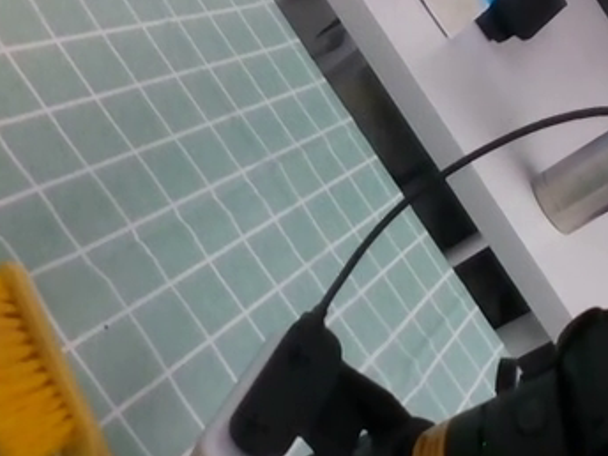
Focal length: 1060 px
### How far away does the spot at (589, 281) sit from the point where this was shot?
A) 1031 mm
B) 1776 mm
A

### is the spot at (198, 260) more distant from the lens than the spot at (299, 407)
A) No
B) Yes
B

### the depth at the spot at (230, 349)?
A) 699 mm
B) 1454 mm
A

